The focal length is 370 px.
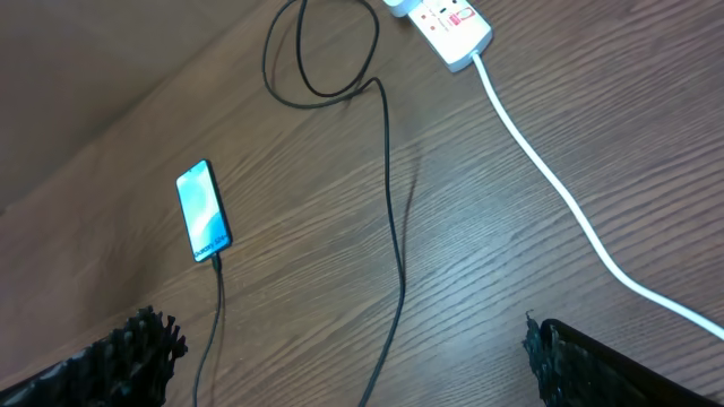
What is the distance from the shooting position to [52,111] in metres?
0.688

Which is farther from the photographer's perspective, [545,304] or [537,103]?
[537,103]

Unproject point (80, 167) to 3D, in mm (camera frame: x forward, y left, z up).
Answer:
(767, 586, 72)

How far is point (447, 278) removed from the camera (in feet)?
1.374

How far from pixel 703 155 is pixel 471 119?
221mm

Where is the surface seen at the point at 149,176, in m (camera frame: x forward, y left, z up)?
(0.667, 0.381, 0.046)

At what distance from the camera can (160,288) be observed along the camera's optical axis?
60.3 cm

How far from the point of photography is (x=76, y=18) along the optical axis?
1.822ft

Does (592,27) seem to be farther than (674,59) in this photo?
Yes

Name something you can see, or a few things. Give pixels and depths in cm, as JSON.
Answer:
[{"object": "socket", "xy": [445, 20], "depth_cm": 45.4}]

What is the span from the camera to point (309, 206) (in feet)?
1.686

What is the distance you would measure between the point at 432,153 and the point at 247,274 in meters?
0.314

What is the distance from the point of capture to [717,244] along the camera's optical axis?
1.069 ft

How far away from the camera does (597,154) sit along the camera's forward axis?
1.242ft

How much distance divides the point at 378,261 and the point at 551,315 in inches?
7.73

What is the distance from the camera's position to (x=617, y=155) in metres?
0.371

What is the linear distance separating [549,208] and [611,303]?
4.21 inches

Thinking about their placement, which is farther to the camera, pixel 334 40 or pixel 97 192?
pixel 97 192
